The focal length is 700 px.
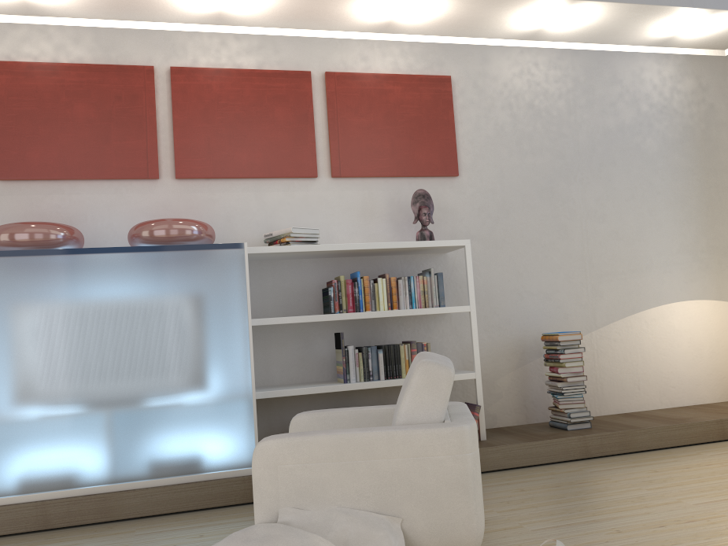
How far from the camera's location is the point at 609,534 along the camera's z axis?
3101 millimetres

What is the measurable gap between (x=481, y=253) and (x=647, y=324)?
61.9 inches

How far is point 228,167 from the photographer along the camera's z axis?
16.2ft

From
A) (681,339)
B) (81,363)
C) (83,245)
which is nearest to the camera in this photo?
(81,363)

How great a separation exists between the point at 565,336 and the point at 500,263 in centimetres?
78

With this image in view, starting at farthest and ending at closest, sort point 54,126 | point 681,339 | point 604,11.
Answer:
point 681,339 → point 604,11 → point 54,126

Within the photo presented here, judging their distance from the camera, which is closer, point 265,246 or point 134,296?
point 134,296

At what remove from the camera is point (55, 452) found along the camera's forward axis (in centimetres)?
388

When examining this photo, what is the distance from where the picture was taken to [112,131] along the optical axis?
15.6ft

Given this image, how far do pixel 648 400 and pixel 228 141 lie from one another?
3893 mm

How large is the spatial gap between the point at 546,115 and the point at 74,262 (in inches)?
149

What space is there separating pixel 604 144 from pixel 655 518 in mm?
3420

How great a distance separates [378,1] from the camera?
191 inches

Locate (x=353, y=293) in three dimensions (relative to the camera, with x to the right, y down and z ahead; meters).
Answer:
(-0.07, 0.14, 4.70)

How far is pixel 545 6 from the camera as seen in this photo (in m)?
5.11

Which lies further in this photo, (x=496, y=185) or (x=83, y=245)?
(x=496, y=185)

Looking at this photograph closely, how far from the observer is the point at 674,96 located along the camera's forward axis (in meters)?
6.04

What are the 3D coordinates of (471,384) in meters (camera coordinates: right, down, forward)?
(0.82, 0.85, 5.30)

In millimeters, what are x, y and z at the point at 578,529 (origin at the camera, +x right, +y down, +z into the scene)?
(990, 1180, 3211)

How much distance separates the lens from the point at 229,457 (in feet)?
13.5

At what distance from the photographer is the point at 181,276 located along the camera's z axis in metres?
4.15

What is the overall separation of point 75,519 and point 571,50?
5.02 m

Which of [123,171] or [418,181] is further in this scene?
[418,181]
